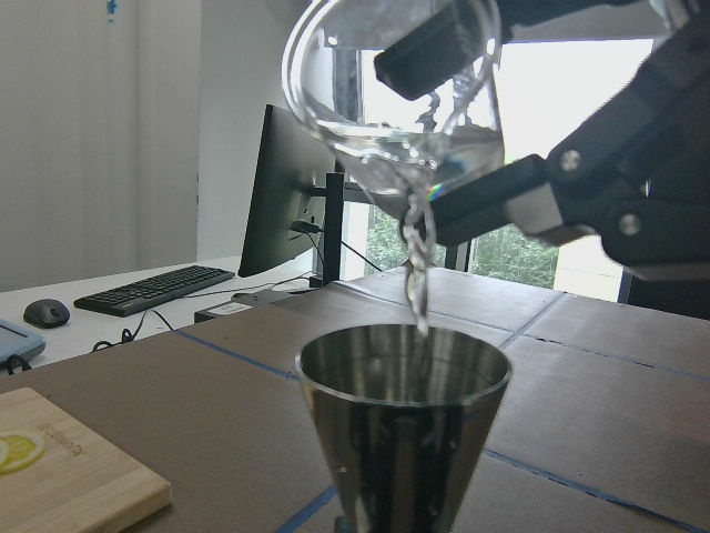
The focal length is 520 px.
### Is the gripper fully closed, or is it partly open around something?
Partly open, around a clear cup

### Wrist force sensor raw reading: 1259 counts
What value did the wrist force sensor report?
1259 counts

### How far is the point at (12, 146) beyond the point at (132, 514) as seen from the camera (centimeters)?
188.4 centimeters

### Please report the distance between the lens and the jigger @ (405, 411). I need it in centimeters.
9.8 centimeters

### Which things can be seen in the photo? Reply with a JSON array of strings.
["robotic gripper", "clear cup", "clear liquid", "metal cup", "wooden board", "lemon slices", "computer monitor", "keyboard", "mouse", "cables", "table with brown covering", "blue tape", "white desk", "windows"]

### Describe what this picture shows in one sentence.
A black robotic gripper tips a clear cup and pours clear liquid into a shiny metal cup on a brown-covered table, with a computer desk and windows behind.

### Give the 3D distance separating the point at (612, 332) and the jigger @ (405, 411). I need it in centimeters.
96.0 centimeters

